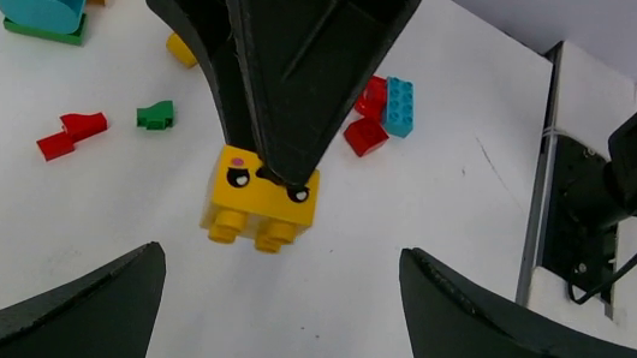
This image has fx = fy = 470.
If this photo were flipped upside down, would the blue brick at pixel <398, 115> appear below the yellow-orange lego at pixel <248, 206>?
=> yes
With depth measured from the camera, does `depth(the blue brick at pixel <398, 115>) < depth(the yellow-orange lego at pixel <248, 206>)` hold?
=> no
If this photo were printed on clear film and viewed from the front, would the blue brick at pixel <398, 115> be on the right or left of the yellow-orange lego at pixel <248, 206>?
=> right
If the gripper's shell got scuffed by the blue brick at pixel <398, 115>, which side, left or right in the camera's view, would the scuff most likely be on?
=> right
If this scene were split into depth-ordered layers for compositing, would the layer for the blue brick at pixel <398, 115> sit above the layer for the yellow-orange lego at pixel <248, 206>?
=> no
Tearing strips off a print of this image starting at its bottom, which of the blue brick at pixel <398, 115> or the yellow-orange lego at pixel <248, 206> is torn away first?
=> the yellow-orange lego
